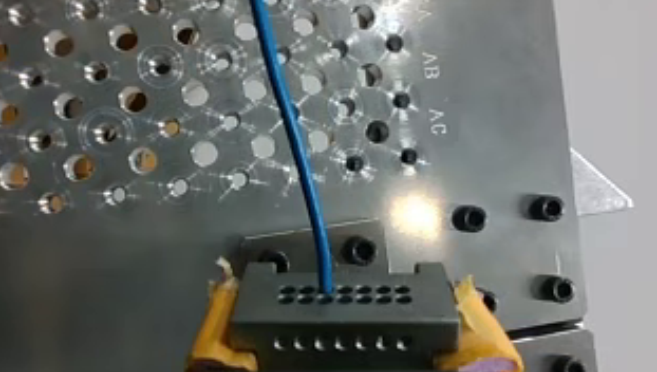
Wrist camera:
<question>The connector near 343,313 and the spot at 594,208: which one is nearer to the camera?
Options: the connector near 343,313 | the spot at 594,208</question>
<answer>the connector near 343,313</answer>
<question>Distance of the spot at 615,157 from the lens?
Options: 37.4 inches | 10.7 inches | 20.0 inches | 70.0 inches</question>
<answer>10.7 inches</answer>
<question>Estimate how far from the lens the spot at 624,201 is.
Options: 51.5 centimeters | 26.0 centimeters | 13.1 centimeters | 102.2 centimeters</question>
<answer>26.0 centimeters</answer>
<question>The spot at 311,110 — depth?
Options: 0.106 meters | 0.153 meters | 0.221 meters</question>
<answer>0.221 meters</answer>
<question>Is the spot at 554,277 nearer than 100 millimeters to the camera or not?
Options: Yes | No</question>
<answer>No</answer>
